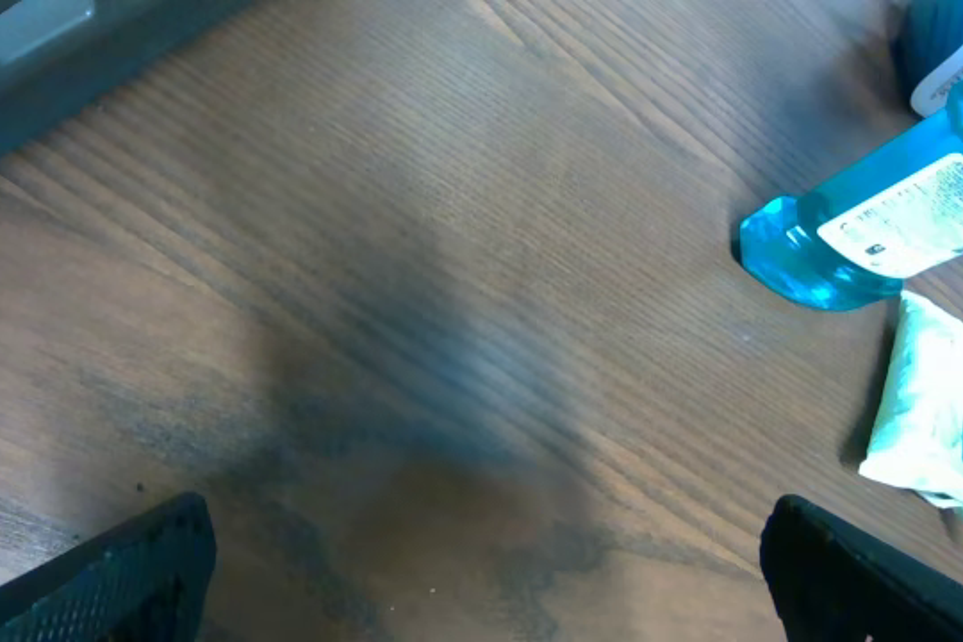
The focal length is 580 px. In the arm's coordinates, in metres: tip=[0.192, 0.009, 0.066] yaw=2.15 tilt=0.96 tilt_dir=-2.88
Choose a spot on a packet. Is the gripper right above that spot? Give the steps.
Packet: at (956, 434)
Spot straight below the gripper: (367, 551)
Offset right in the image ≈ 0.244 m
Offset up in the image ≈ 0.052 m
Image right, in the arm's axes = (cos(yaw), sin(yaw)) = (cos(2.15), sin(2.15)) = (-0.547, 0.837)
Image up, in the arm's axes = (-sin(yaw), cos(yaw)) = (-0.837, -0.547)
Move = offset right · image right + offset up · image up = 0.244 · (-0.547, 0.837) + 0.052 · (-0.837, -0.547) = (-0.177, 0.176) m
New position = tip + move = (0.192, 0.009) + (-0.177, 0.176) = (0.015, 0.185) m
Distance to move = √((-0.177)² + 0.176²) = 0.250 m
Lined up (within 0.02 m)? 0.250 ≥ 0.02, so no
